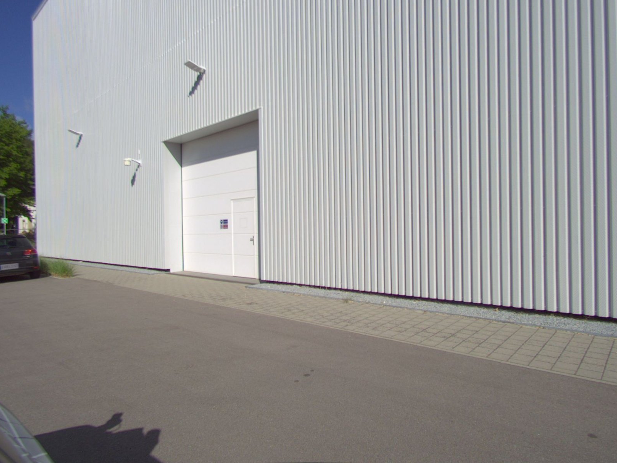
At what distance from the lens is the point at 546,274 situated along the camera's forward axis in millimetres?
5455

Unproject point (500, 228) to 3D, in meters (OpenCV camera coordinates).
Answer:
(2.95, -0.04, 5.88)

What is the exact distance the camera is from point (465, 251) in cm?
628

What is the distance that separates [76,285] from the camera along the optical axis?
35.7 feet

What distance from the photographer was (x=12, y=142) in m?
36.7

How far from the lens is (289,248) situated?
900 centimetres

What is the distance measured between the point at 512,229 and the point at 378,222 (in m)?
2.37

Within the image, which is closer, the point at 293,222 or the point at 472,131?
the point at 472,131

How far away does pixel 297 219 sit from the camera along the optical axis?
346 inches

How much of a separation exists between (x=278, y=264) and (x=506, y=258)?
5054 millimetres

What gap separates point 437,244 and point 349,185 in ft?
7.05

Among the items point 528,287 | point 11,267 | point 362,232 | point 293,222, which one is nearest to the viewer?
point 528,287

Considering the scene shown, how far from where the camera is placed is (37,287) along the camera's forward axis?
10.9m

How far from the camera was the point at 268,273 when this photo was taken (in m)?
9.48

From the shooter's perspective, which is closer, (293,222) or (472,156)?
(472,156)

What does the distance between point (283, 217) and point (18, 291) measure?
291 inches

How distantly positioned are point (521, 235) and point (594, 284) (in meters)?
1.09

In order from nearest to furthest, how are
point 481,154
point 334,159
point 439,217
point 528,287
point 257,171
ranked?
point 528,287
point 481,154
point 439,217
point 334,159
point 257,171

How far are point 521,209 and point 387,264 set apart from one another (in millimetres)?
2482

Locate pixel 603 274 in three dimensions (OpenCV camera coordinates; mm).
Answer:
(3914, 556, 5061)

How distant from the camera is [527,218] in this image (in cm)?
565

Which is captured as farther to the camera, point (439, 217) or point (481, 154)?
point (439, 217)

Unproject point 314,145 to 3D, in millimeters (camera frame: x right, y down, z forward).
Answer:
(131, -1825, 8408)
